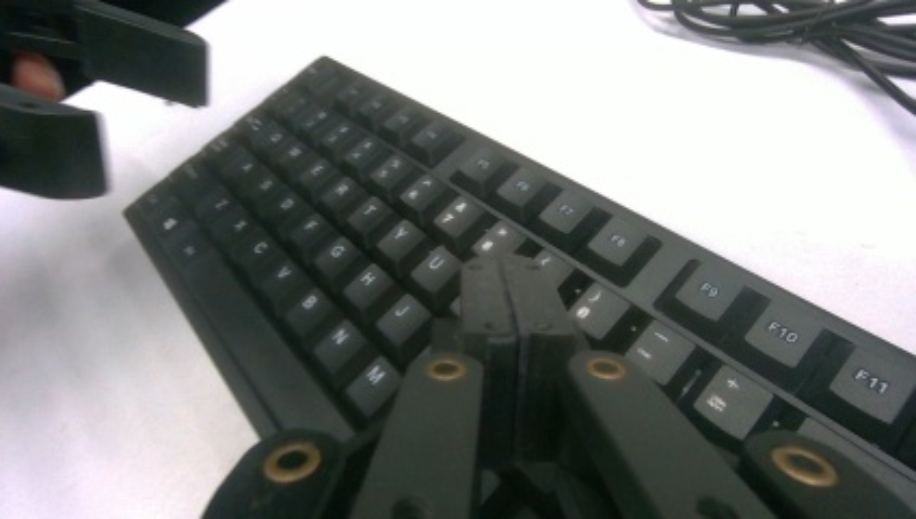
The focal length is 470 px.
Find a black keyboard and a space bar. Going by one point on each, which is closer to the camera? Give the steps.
Black keyboard: pixel (314, 228), depth ≈ 17.7 cm
Space bar: pixel (297, 403), depth ≈ 13.9 cm
Comparison: 13.9 < 17.7
Closer: space bar
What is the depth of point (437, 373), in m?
0.071
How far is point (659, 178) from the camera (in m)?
0.172
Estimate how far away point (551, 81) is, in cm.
21.7
